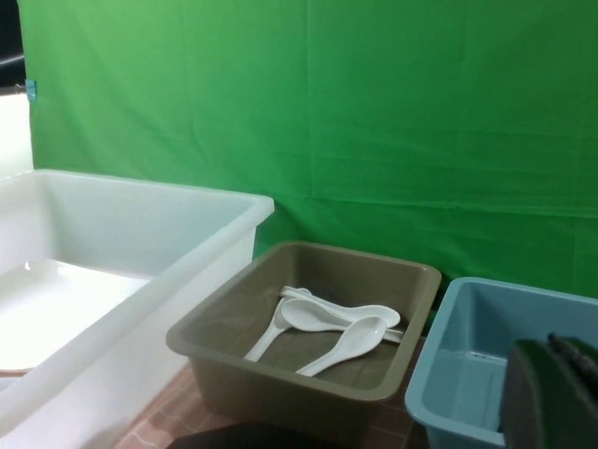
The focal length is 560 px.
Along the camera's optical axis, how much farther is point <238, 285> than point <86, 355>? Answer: 21.9 centimetres more distance.
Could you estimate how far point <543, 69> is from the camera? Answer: Somewhere near 59.0 centimetres.
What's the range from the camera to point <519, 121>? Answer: Roughly 61.7 centimetres from the viewpoint.
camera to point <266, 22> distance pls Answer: Around 70.5 centimetres.
